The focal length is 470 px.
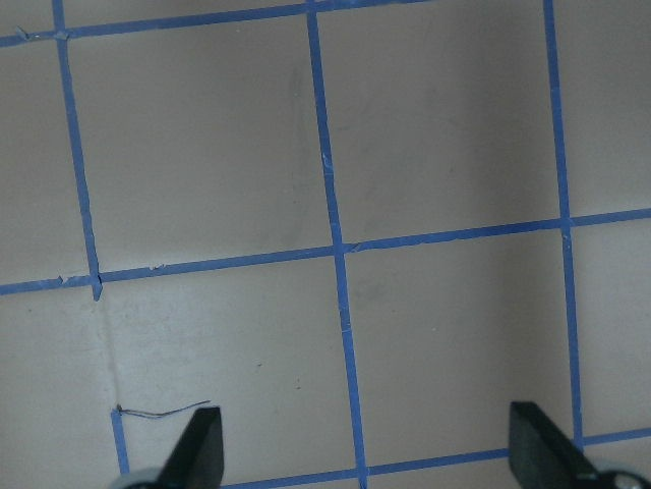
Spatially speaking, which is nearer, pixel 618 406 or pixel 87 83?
pixel 87 83

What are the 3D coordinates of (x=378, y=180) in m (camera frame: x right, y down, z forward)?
(0.052, -0.065, 0.480)

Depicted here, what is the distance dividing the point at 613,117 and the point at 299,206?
335mm

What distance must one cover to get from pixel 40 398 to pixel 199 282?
204 mm

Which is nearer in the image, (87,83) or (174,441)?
(87,83)

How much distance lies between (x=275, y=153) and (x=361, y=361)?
0.760ft

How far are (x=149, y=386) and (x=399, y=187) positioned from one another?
328 millimetres

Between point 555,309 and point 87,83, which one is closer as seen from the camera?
point 87,83

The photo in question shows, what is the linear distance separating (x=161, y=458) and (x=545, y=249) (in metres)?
0.458

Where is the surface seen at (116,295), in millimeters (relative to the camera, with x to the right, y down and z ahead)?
(-213, 52, 478)

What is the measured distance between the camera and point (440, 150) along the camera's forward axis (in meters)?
0.480

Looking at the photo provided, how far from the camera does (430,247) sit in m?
0.488

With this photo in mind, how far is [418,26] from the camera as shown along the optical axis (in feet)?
1.536

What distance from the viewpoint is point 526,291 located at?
0.497m

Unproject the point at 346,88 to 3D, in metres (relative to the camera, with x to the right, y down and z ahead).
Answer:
(0.019, -0.155, 0.471)

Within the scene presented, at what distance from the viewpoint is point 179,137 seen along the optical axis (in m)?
0.468

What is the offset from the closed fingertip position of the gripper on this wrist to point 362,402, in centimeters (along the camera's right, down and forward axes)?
(2.5, 10.9, 33.9)

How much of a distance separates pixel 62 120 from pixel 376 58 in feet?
1.032

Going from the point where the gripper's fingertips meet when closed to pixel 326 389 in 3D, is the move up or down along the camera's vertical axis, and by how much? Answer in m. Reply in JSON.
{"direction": "down", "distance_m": 0.094}

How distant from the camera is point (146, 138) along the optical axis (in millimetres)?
467

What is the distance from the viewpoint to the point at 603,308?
0.502 meters

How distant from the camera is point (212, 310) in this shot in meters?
0.484

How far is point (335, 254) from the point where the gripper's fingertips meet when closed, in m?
0.328

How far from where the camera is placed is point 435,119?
477 millimetres

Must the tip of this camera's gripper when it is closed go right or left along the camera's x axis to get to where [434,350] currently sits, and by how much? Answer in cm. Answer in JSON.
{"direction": "right", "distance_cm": 10.1}
